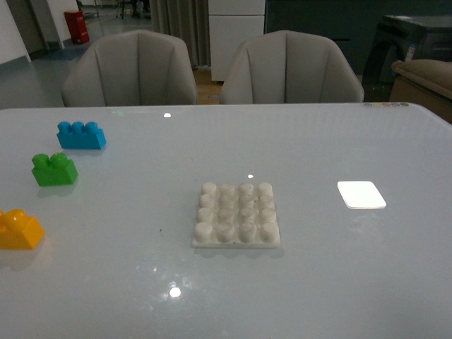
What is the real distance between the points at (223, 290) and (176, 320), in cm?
6.7
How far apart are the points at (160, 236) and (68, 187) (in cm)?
23.6
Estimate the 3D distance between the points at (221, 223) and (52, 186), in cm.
34.4
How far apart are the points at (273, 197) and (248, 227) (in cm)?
9.0
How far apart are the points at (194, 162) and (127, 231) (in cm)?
21.1
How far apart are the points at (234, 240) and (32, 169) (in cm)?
38.3
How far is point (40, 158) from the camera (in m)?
0.500
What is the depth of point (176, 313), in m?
0.335
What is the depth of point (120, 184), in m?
0.597
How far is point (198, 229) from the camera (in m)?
0.409
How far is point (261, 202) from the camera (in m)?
0.451
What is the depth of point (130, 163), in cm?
57.8
